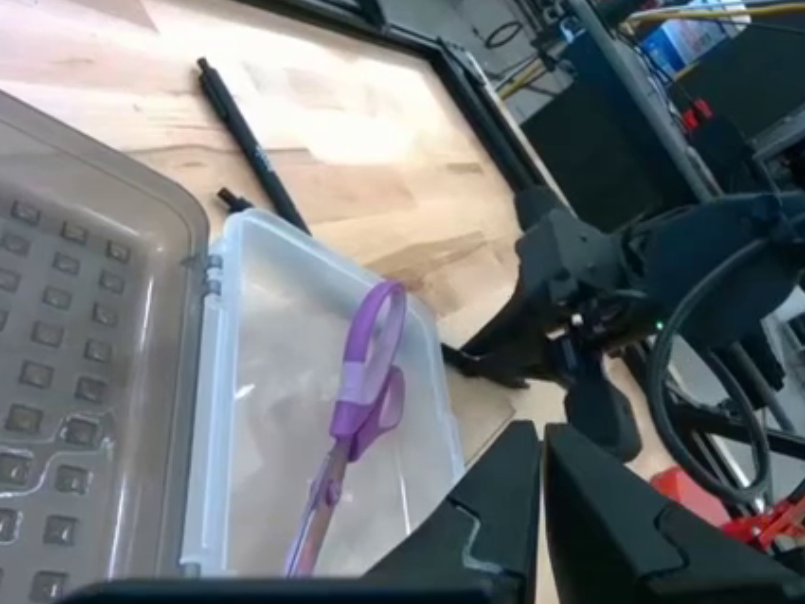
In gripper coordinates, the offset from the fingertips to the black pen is 17 centimeters to the left, 7 centimeters up and 28 centimeters forward.
